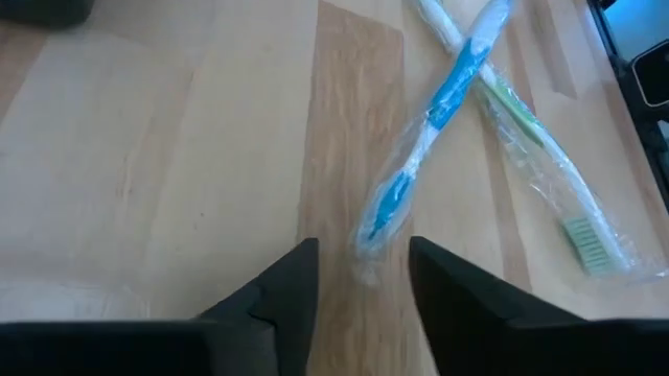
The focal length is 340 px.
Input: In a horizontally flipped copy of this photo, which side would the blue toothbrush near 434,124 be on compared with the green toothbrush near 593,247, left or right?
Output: Right.
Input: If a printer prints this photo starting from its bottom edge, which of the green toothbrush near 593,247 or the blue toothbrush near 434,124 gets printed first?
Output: The green toothbrush.
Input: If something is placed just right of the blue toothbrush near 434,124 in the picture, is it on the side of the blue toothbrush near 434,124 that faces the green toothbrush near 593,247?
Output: Yes.
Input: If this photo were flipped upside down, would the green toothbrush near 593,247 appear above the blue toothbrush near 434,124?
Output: Yes.
